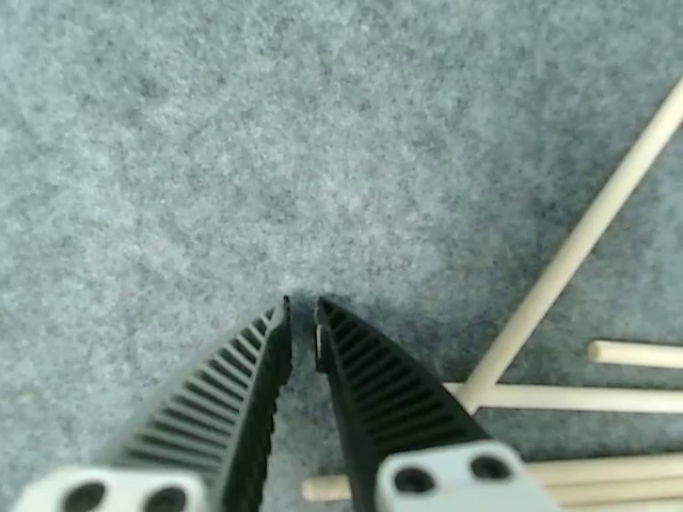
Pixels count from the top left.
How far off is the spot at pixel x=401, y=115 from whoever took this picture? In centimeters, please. About 11.4 centimetres
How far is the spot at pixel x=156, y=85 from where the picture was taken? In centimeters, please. About 11.1 centimetres
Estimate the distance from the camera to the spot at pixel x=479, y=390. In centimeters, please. About 12.1 centimetres
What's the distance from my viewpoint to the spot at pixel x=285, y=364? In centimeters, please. About 11.4 centimetres
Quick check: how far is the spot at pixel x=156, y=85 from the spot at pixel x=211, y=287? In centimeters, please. About 4.9 centimetres
